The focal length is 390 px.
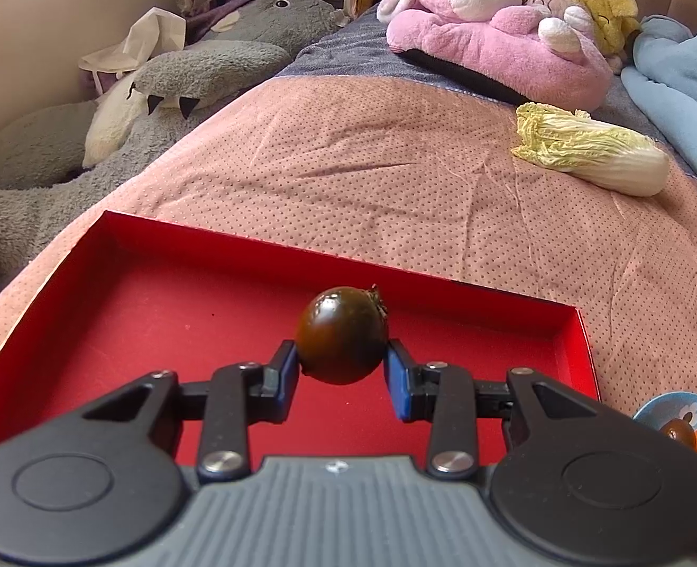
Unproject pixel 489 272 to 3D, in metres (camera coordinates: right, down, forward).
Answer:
(0.107, -0.007, 0.287)

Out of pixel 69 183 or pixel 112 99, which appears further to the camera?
pixel 112 99

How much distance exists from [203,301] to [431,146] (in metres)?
0.28

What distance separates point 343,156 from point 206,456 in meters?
0.32

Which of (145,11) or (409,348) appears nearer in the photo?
(409,348)

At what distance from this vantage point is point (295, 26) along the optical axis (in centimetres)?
95.3

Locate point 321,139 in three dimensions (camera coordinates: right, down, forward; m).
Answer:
(-0.025, -0.138, 0.360)

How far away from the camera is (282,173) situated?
320mm

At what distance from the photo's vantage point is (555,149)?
1.260ft

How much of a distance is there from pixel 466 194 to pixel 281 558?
33.7cm

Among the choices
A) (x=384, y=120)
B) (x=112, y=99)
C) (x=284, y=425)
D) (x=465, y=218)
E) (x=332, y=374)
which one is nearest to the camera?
(x=332, y=374)

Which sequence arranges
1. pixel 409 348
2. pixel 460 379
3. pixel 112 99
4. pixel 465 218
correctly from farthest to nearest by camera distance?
pixel 112 99, pixel 465 218, pixel 409 348, pixel 460 379

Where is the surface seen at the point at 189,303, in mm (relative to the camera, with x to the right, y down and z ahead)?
(-99, 13, 231)

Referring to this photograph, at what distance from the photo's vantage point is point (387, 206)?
32.2 centimetres

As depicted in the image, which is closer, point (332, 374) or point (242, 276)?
point (332, 374)

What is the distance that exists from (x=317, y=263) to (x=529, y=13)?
501 mm

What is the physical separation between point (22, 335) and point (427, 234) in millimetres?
294

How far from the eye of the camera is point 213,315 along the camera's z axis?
0.751ft

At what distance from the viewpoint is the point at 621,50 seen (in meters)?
0.82

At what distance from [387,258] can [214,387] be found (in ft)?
0.69

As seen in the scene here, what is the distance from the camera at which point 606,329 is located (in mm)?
259

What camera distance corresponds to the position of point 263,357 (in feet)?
0.71

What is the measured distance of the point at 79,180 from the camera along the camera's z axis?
2.005 feet
